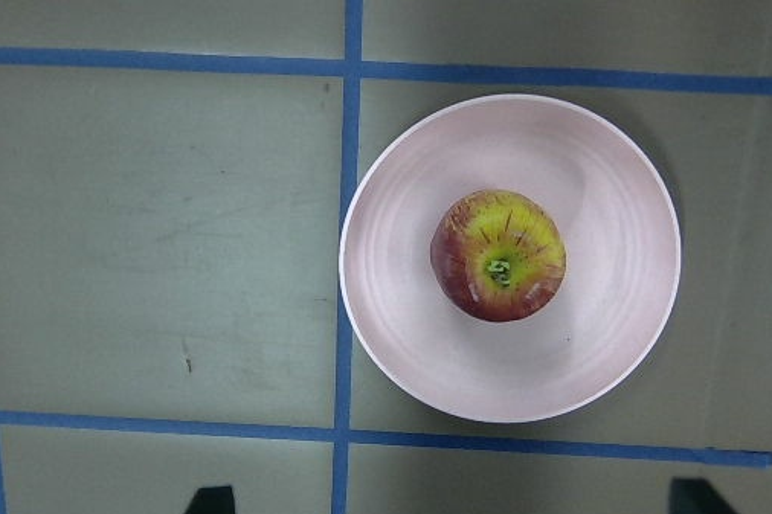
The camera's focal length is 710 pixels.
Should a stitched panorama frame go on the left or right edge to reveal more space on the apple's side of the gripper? Right
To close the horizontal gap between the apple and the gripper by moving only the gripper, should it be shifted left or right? Right
